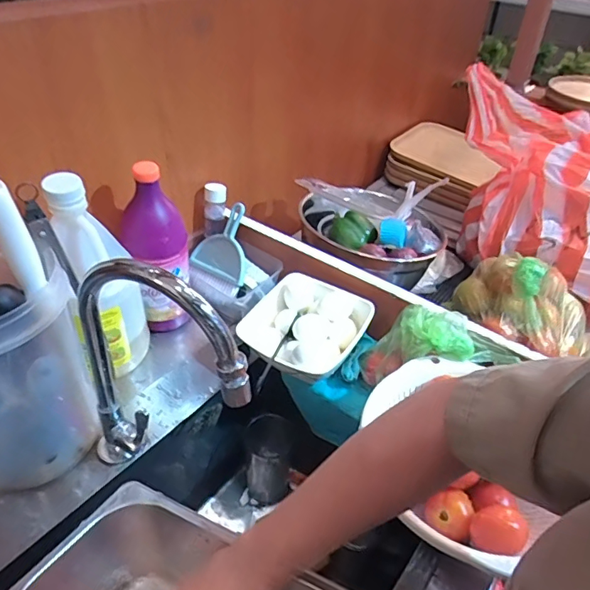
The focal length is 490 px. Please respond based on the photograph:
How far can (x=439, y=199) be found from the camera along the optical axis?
1153 millimetres

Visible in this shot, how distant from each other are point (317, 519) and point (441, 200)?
949 millimetres

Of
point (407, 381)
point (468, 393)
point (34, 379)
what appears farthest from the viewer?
point (407, 381)

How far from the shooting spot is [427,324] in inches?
23.59

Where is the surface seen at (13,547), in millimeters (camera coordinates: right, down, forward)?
(-279, 250, 484)

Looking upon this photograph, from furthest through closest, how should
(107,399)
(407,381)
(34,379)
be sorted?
1. (407,381)
2. (107,399)
3. (34,379)

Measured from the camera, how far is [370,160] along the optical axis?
122.0 cm

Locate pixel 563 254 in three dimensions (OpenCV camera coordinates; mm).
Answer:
(449, -68, 817)

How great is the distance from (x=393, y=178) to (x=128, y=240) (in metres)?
0.798

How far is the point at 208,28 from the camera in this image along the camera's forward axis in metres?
0.659

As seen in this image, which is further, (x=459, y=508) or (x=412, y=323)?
(x=412, y=323)

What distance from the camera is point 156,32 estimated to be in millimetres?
604

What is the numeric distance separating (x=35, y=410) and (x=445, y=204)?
3.188 ft

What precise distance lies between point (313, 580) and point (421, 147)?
1047 millimetres

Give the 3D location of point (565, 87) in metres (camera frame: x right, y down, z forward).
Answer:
(0.718, -0.551, 1.295)

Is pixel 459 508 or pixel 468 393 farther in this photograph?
pixel 459 508

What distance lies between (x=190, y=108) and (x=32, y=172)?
24.5 centimetres

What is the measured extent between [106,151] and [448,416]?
52.9 cm

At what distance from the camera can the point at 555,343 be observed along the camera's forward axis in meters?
0.693

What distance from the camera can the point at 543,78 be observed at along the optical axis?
232.3cm

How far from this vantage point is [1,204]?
1.272ft

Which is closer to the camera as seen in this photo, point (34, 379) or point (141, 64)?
point (34, 379)

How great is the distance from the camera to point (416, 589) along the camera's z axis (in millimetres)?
479
